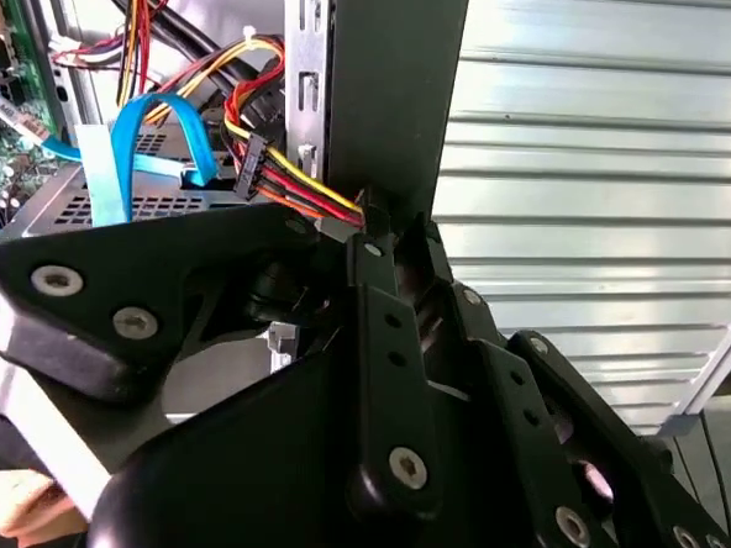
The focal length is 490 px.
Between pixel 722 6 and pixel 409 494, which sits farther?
pixel 722 6

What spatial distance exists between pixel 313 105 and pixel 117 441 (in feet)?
0.363

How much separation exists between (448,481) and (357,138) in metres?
0.105

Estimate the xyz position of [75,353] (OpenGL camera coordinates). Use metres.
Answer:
(-0.039, -0.011, -0.065)

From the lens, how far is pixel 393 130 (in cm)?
14.9

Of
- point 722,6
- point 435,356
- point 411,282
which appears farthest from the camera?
point 722,6

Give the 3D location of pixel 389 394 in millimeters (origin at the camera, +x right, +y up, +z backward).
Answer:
(4, -19, -76)

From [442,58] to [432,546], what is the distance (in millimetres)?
123

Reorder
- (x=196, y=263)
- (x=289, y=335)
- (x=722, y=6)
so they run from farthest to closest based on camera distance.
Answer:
(x=722, y=6) → (x=289, y=335) → (x=196, y=263)

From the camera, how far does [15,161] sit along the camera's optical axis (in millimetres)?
292

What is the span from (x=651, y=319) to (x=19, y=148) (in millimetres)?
534

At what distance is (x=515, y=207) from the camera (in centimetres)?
38.1

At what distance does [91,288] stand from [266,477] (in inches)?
1.47

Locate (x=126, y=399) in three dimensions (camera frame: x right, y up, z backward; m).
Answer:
(-0.034, -0.018, -0.068)

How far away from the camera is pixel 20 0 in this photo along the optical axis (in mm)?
249

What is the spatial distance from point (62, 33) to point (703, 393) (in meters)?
0.675

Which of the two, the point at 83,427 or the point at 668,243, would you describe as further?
the point at 668,243

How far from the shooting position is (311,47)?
0.137 m

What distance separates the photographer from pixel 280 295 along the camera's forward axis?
11.1 cm

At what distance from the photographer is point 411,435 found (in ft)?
0.233

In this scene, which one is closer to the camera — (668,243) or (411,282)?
(411,282)

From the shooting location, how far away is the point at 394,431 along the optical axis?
70mm

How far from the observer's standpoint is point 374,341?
8.5 centimetres
